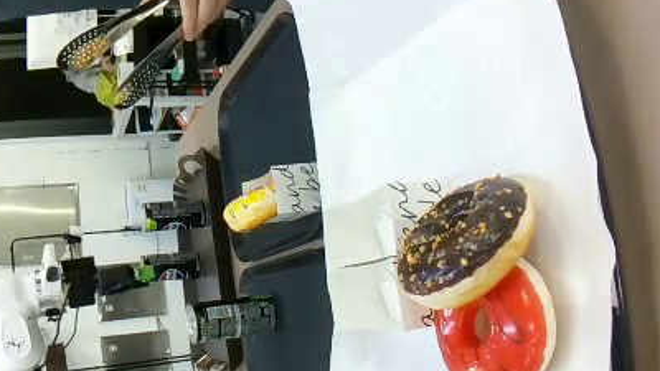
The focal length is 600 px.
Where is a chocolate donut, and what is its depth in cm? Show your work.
Pixel: (462, 231)
Edge pixels: (410, 299), (523, 186)
Apparent size = sqrt((523 - 410)^2 + (299 - 186)^2) = 160 px
True size ≈ 9.2 cm
Distance from the camera = focal length * true size / apparent size = 600 * 9.2 / 160 = 34.5 cm
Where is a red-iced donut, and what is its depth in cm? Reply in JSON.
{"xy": [499, 327], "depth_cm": 32.6}
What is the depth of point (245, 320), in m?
0.795
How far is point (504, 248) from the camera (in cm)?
29.9
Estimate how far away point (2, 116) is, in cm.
395.7
